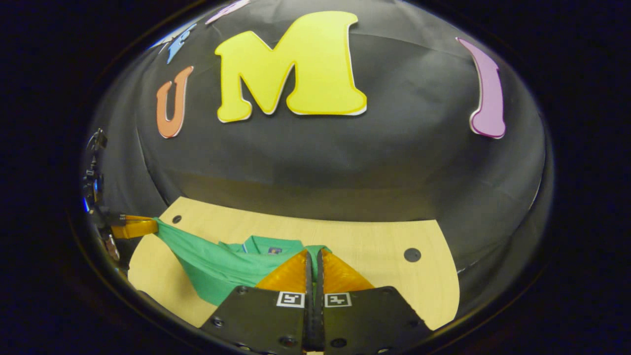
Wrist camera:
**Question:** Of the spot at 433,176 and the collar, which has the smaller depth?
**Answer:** spot at 433,176

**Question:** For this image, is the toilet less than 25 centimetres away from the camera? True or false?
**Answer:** toilet not visible

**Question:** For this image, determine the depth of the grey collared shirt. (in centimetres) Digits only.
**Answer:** not visible

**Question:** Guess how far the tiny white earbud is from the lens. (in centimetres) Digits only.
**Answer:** tiny white earbud not found

